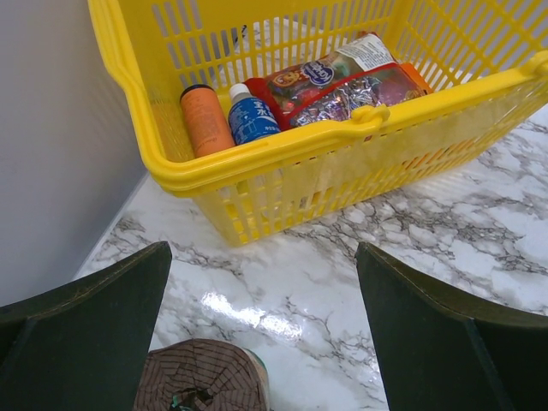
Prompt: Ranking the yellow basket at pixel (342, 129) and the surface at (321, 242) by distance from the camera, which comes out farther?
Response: The surface at (321, 242).

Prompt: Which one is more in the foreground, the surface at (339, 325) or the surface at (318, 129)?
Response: The surface at (318, 129).

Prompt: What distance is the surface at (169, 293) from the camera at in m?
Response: About 0.406 m.

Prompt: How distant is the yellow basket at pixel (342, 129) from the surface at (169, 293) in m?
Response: About 0.298 m.

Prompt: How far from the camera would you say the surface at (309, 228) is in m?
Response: About 0.448 m.

